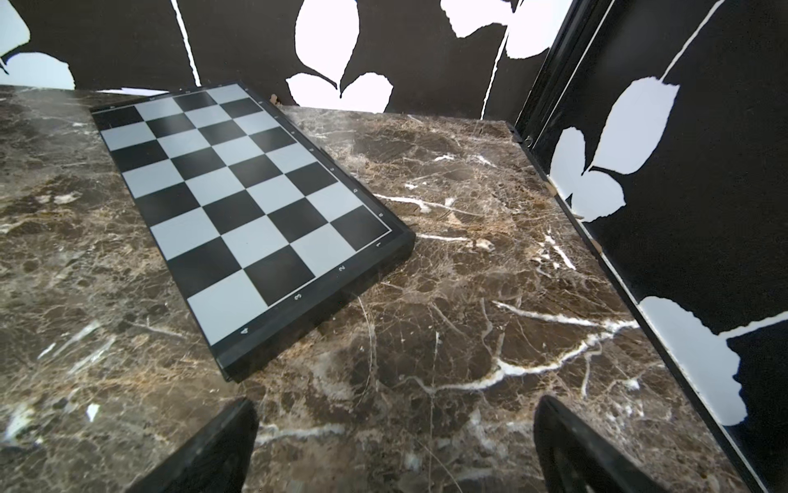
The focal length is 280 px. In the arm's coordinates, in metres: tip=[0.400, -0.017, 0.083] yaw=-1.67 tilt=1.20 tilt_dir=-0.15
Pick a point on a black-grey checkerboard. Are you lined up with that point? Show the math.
Black-grey checkerboard: at (238, 205)
Where the gripper would land if it went straight down: (374, 449)
Offset right in the image ~ -0.110 m
Offset up in the image ~ 0.132 m
Image right, in the arm's axes = (cos(yaw), sin(yaw)) = (cos(-1.67), sin(-1.67)) = (-0.099, -0.995)
Image up, in the arm's axes = (-sin(yaw), cos(yaw)) = (0.995, -0.099)
Move = offset right * image right + offset up * image up = -0.110 * (-0.099, -0.995) + 0.132 * (0.995, -0.099) = (0.142, 0.096) m
Goal = tip + move = (0.400, -0.017) + (0.142, 0.096) = (0.542, 0.079) m
Distance to move = sqrt(0.142**2 + 0.096**2) = 0.171 m
Lined up (within 0.02 m)? 0.171 >= 0.02, so no
